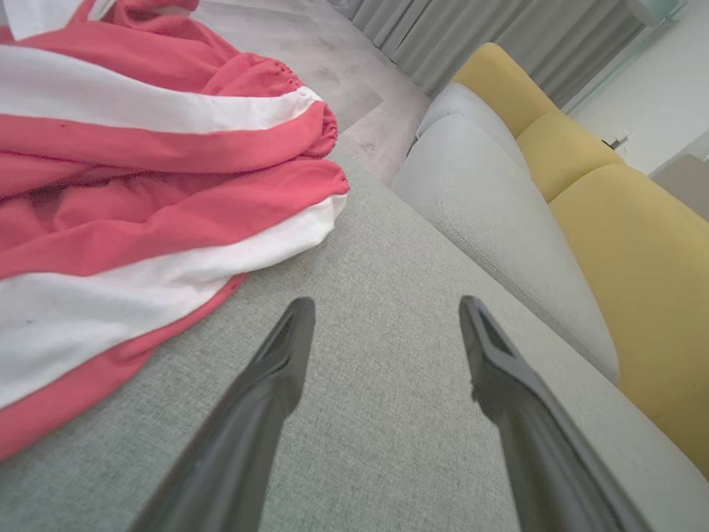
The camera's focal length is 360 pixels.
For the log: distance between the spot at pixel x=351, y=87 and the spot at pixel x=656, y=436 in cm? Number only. 195.7
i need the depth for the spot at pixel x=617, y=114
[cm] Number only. 217.8
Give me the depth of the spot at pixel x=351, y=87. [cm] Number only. 194.6
